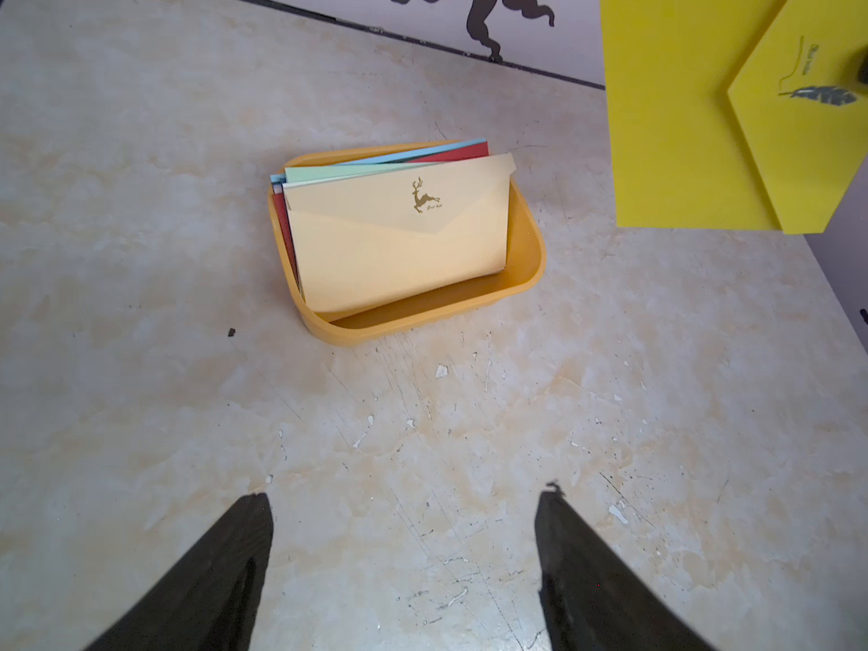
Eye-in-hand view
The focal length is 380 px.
will need to grip the yellow envelope at pixel (396, 234), how wide is it
A) 0.05 metres
B) 0.10 metres
C) 0.07 metres
B) 0.10 metres
Based on this photo, what's the distance between the yellow envelope at pixel (396, 234) and the deer emblem at pixel (418, 199)?
A) 0.03 metres
B) 0.06 metres
A) 0.03 metres
